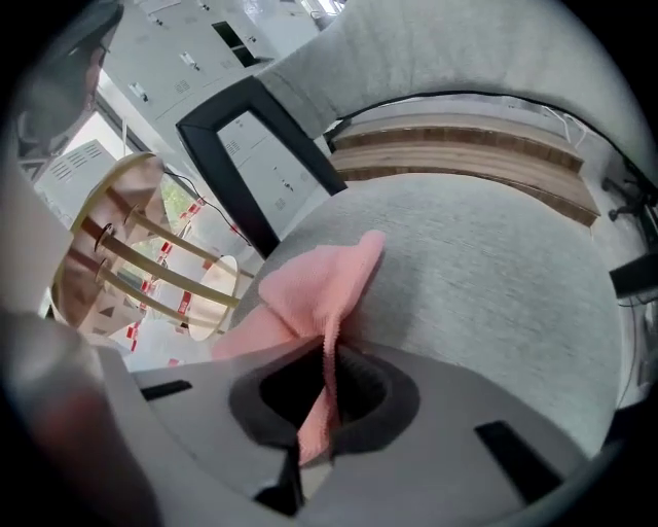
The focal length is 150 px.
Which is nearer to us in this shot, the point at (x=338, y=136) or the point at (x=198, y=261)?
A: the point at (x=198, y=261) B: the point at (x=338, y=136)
A
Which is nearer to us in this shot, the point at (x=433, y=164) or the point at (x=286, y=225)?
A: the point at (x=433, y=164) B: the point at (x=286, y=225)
A
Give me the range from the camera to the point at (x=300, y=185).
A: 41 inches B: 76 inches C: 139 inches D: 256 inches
A
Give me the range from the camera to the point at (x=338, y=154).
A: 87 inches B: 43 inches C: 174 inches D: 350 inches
B
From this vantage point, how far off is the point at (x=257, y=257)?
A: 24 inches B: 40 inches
B
